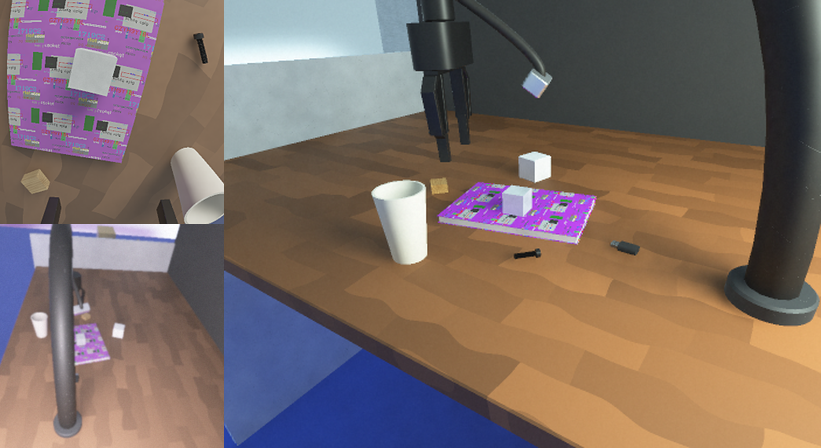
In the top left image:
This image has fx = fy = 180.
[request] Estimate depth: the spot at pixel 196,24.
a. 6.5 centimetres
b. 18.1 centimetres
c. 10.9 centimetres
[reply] b. 18.1 centimetres
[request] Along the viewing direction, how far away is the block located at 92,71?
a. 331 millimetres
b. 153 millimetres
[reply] b. 153 millimetres
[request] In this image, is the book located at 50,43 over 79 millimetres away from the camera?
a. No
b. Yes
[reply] b. Yes
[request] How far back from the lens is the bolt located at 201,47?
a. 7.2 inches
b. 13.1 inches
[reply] a. 7.2 inches
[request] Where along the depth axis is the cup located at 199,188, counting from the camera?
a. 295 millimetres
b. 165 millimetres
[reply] b. 165 millimetres
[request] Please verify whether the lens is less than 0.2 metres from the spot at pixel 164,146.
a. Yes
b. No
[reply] b. No
